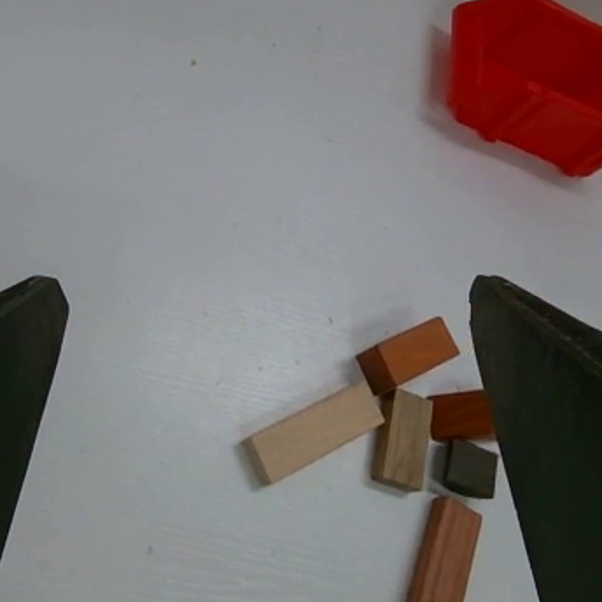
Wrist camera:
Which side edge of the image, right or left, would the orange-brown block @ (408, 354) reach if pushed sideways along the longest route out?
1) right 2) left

2)

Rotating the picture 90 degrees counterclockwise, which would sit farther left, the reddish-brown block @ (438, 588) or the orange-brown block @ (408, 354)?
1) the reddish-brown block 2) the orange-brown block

2)

